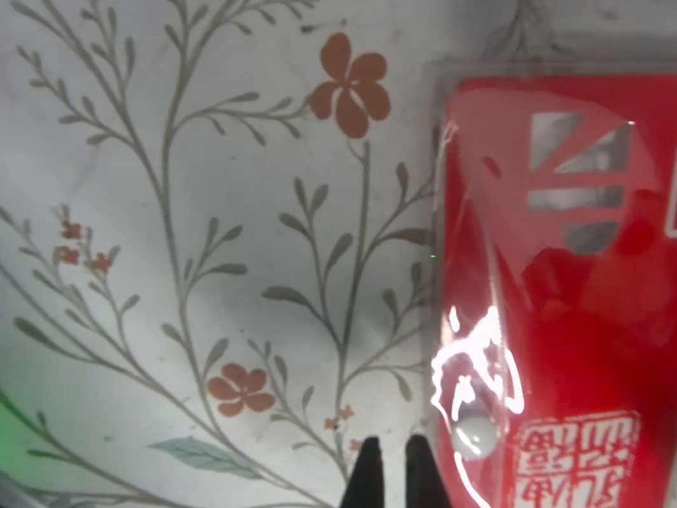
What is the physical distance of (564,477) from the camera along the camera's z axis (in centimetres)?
11.8

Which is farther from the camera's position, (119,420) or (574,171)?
(119,420)

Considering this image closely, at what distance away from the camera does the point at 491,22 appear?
0.086 metres

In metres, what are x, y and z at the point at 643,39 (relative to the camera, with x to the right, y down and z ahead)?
(0.071, -0.046, 0.087)

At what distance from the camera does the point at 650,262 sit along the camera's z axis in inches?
3.77

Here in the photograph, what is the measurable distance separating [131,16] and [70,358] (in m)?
0.077

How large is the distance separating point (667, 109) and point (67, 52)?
0.417ft

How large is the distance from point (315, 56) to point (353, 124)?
0.051 ft

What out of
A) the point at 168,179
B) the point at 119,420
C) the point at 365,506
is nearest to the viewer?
the point at 365,506

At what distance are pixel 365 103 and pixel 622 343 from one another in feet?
0.281

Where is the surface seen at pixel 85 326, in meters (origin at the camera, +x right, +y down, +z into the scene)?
(-0.059, 0.015, 0.112)

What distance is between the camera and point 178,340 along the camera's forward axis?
0.372 ft

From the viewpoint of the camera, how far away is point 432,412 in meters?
0.120

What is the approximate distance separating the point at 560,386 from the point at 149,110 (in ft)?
0.377

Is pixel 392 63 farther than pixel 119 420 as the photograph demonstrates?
No

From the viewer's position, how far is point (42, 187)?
0.100 meters

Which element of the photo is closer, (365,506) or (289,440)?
(365,506)

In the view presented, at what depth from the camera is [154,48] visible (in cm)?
9.0

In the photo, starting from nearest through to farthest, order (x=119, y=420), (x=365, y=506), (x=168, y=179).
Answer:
(x=365, y=506), (x=168, y=179), (x=119, y=420)

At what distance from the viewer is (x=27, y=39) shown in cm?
8.9

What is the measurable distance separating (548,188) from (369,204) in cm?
4.1

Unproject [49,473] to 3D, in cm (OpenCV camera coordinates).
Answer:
(-7.4, 5.3, 12.7)

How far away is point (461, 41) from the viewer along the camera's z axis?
8.8 cm
